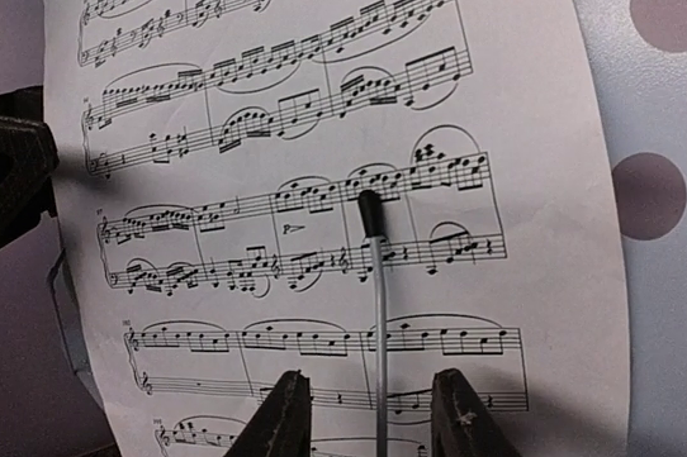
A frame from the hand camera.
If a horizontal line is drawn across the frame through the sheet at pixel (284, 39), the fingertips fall below it.
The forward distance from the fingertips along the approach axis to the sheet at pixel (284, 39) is 6.9 centimetres.
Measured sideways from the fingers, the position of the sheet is 2.7 centimetres left.
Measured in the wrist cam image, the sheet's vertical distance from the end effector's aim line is 6.8 centimetres up.
